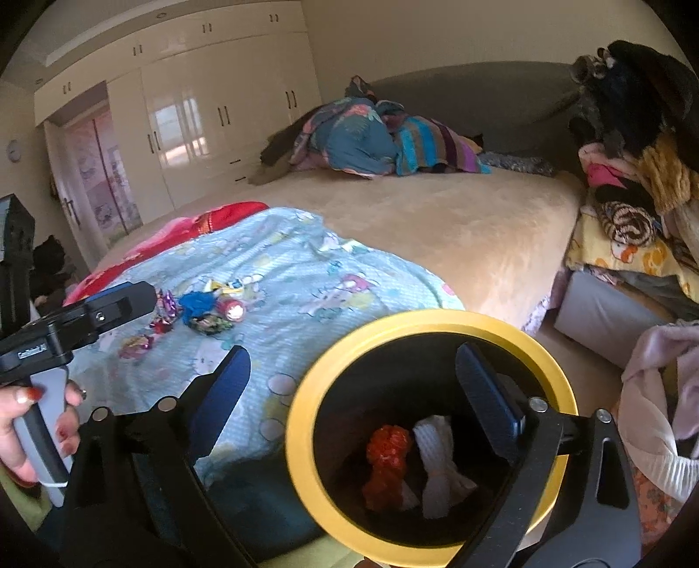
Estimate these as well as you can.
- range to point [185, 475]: 4.0 centimeters
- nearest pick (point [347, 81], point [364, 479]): point [364, 479]
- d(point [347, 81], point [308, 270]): 268.9 centimeters
